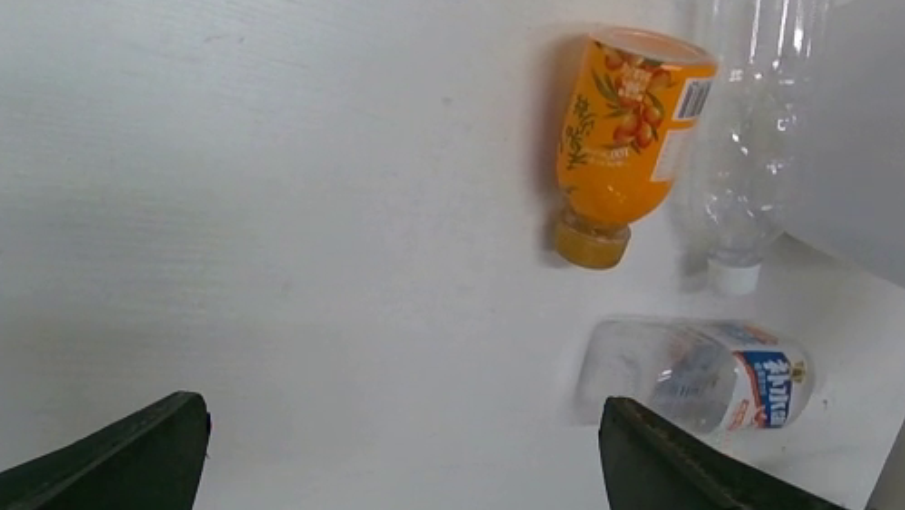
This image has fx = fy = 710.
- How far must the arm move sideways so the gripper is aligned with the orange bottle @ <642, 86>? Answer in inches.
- right 4.0 inches
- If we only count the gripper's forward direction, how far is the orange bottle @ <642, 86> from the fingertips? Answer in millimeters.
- 207 millimeters
